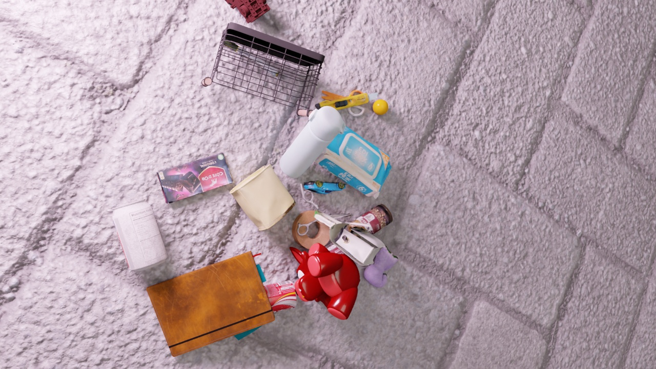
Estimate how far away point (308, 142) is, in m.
1.012
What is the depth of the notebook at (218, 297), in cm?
101.6
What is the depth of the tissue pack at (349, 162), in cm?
115.6
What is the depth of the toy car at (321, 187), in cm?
114.2
